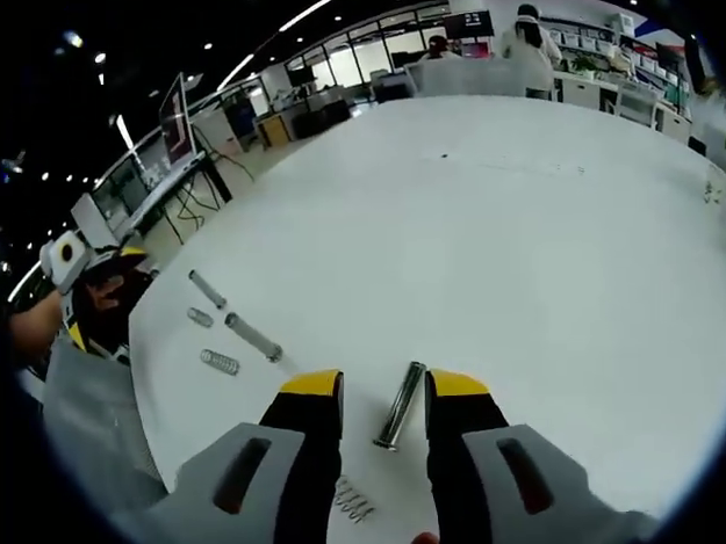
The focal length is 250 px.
Tell me the distance from the viewpoint to point (256,95).
=> 413.9 cm
quick check: point (393,156) or point (347,448) closer to cam?
=> Point (347,448)
What's the distance from my viewpoint to point (363,437)?
=> 13.0 cm
Point (464,432) vs point (553,234), which is nearer the lens?
=> Point (464,432)
